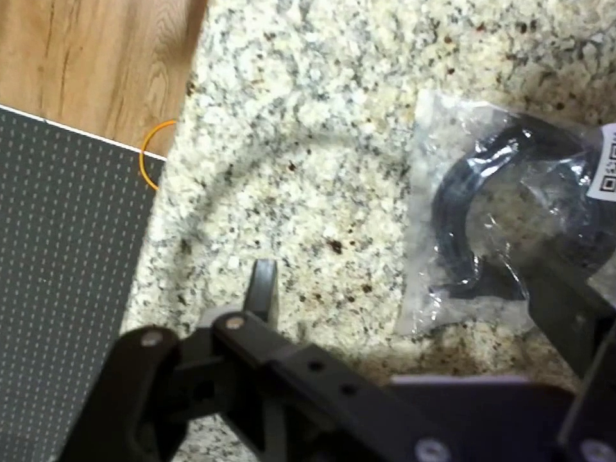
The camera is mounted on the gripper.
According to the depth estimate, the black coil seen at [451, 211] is thirty-four centimetres from the camera.
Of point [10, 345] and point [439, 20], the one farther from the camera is point [10, 345].
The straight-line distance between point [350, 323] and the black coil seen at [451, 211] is eleven centimetres.
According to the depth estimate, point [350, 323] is thirty-six centimetres from the camera.
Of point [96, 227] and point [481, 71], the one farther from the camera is point [96, 227].
